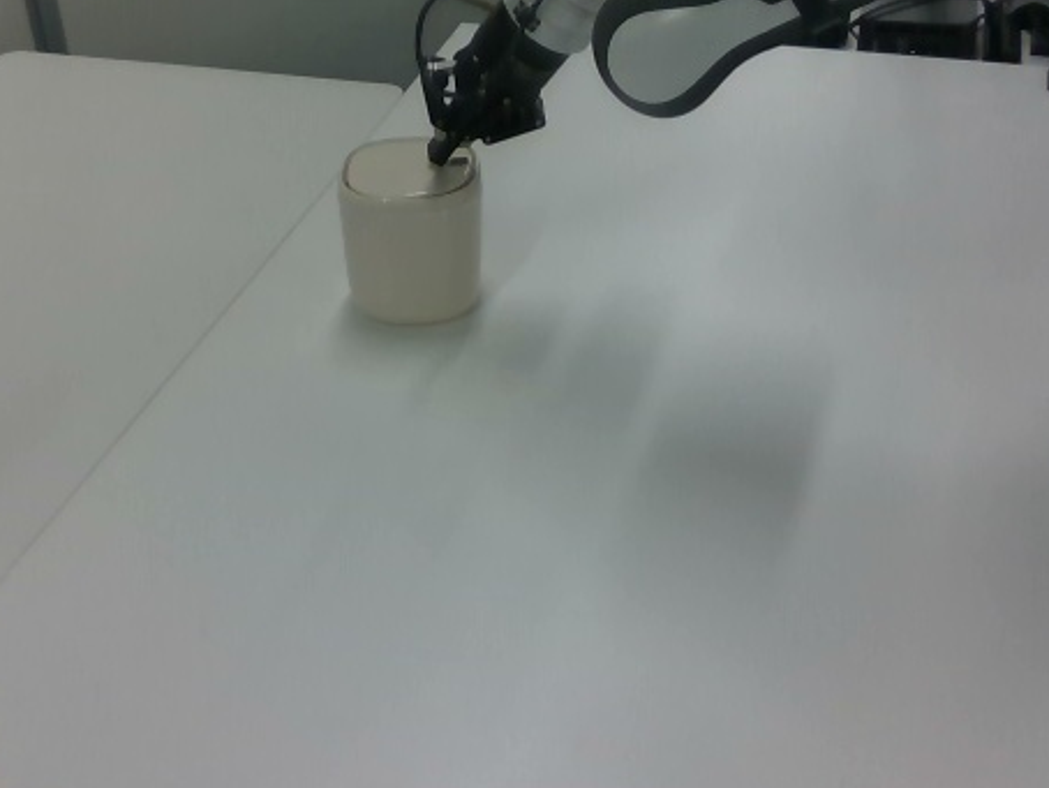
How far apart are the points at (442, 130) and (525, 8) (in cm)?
16.7
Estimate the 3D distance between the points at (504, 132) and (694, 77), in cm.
28.2
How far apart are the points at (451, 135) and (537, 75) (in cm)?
11.5
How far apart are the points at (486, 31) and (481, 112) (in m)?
0.09
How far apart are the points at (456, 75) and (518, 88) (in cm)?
5.7
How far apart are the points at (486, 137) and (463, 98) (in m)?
0.05
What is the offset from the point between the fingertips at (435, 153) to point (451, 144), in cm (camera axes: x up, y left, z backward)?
0.4, -1.3, 2.4
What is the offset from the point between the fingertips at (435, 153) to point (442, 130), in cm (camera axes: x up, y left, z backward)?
1.4, -0.5, 3.6
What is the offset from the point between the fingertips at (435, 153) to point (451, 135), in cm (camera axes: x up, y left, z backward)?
0.9, -1.3, 3.8
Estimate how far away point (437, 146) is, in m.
1.26
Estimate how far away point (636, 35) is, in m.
0.98
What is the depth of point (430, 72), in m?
1.19
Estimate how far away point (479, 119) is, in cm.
122.7
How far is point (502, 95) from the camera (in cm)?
120.4
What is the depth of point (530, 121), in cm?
123.5
